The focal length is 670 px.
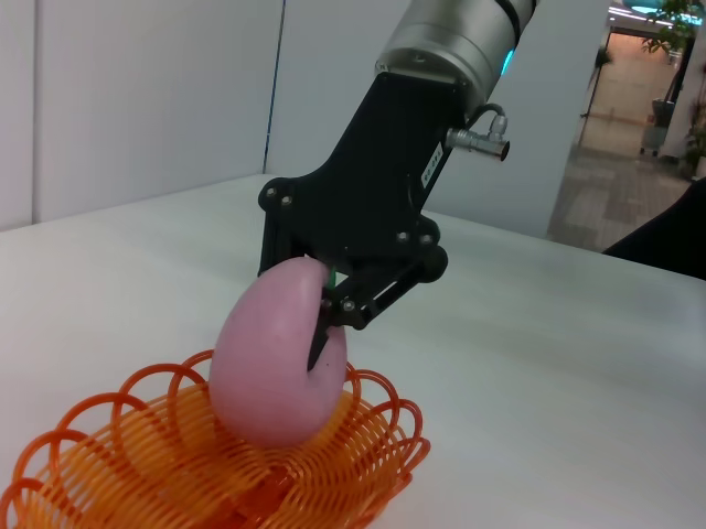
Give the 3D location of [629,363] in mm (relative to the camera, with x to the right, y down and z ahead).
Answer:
(200, 67, 479)

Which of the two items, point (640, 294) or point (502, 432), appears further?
point (640, 294)

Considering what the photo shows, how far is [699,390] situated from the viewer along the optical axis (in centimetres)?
45.4

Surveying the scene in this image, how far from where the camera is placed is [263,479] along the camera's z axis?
0.945 ft

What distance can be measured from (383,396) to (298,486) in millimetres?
103

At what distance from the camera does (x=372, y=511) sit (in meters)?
0.24

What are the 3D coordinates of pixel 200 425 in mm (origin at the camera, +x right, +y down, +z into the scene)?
(-64, 69, 295)

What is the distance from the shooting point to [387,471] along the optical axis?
0.28 metres

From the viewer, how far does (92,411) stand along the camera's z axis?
0.32 meters

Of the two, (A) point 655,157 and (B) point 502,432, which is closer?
(B) point 502,432

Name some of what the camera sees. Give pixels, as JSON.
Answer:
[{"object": "peach", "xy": [276, 369]}]

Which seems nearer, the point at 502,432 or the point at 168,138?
the point at 502,432

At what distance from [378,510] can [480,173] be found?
59.8 cm

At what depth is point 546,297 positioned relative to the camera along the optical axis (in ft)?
1.93

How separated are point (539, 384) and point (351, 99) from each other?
1.614 ft

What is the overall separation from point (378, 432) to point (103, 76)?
0.42 metres

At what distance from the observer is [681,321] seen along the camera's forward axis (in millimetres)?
581

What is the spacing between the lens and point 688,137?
3.48 meters
